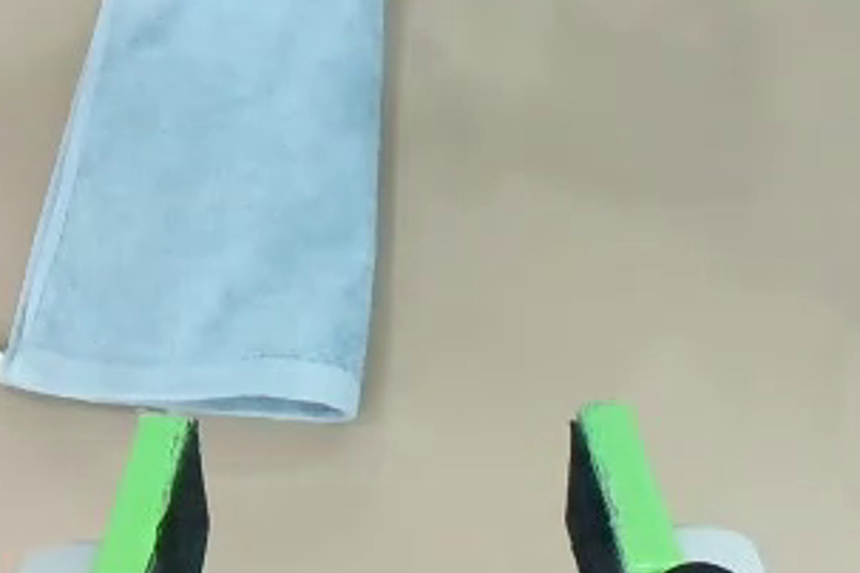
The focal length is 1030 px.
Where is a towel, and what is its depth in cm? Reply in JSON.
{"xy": [222, 140], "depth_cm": 53.0}
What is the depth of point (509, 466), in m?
0.447
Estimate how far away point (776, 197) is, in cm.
51.8
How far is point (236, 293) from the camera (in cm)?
48.7
